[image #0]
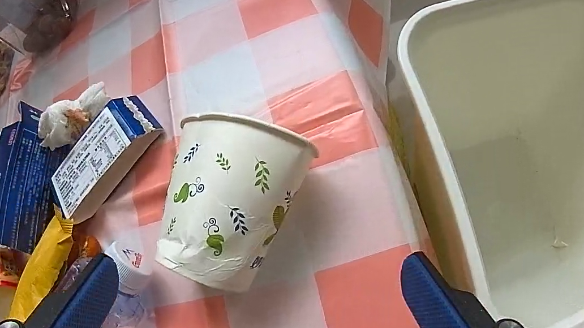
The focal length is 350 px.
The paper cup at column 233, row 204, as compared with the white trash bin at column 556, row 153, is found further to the left in the image.
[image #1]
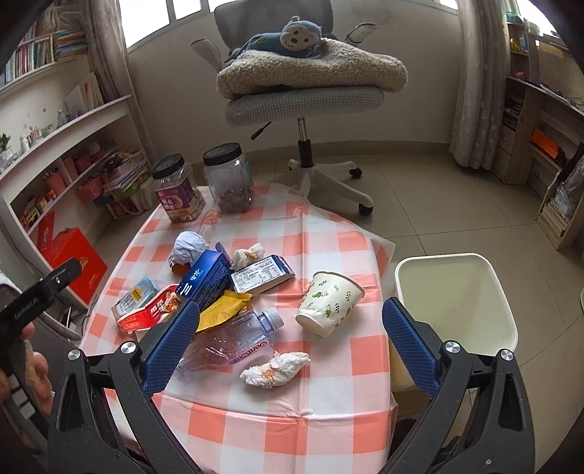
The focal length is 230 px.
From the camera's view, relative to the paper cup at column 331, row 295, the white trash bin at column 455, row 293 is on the right.
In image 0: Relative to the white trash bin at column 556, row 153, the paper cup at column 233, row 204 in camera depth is closer.
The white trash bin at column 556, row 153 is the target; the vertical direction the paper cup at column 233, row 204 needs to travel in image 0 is up.
